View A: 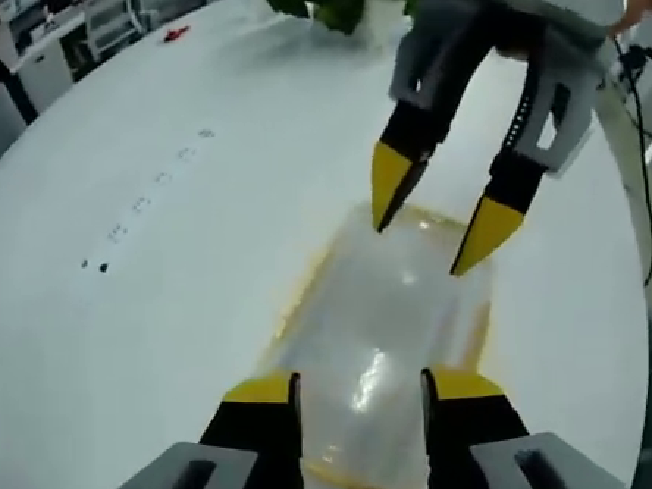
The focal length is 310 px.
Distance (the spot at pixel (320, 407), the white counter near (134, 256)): 0.224 meters.
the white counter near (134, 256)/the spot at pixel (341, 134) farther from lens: The spot at pixel (341, 134).
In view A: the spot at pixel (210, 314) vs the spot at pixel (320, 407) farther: The spot at pixel (210, 314).
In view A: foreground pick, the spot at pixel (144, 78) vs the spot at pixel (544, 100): The spot at pixel (544, 100).
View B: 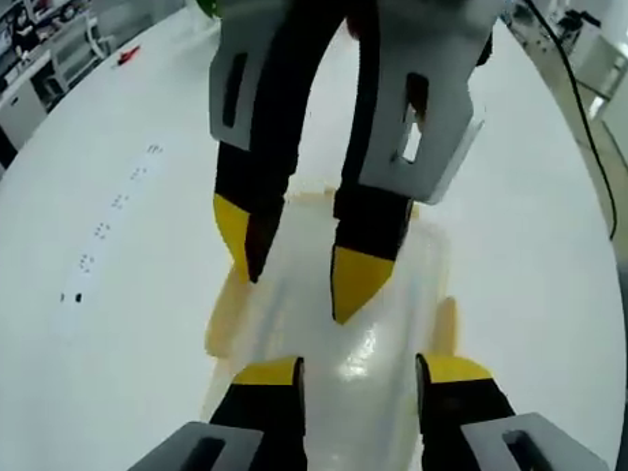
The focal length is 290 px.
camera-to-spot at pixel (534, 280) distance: 0.212 meters.
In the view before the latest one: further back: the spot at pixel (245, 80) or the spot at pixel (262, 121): The spot at pixel (245, 80).
